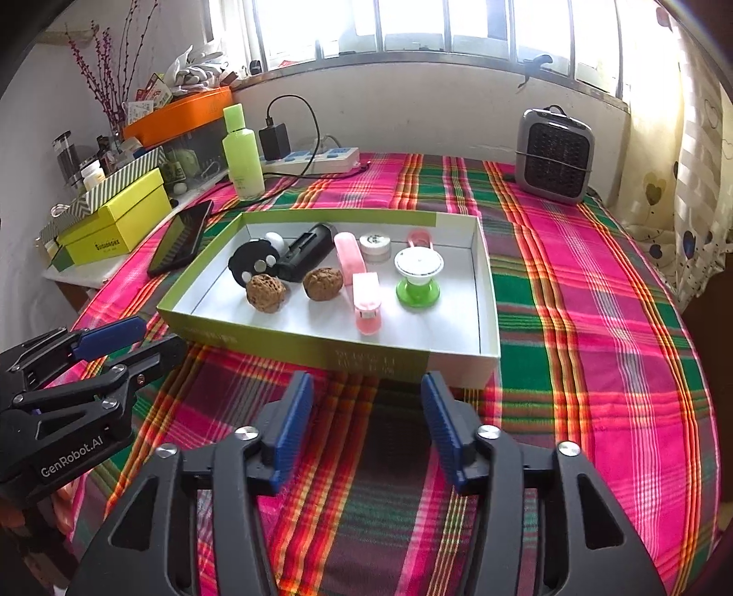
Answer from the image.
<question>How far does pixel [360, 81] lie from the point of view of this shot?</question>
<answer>460 mm.</answer>
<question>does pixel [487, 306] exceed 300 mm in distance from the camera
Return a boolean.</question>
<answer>False</answer>
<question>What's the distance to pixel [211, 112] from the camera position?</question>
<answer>437 mm.</answer>
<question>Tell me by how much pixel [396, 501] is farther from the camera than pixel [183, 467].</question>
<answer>57 mm.</answer>
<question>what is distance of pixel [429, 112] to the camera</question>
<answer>480 mm.</answer>
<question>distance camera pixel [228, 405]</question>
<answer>163 mm.</answer>
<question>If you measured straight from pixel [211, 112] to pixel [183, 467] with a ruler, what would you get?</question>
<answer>666 mm.</answer>
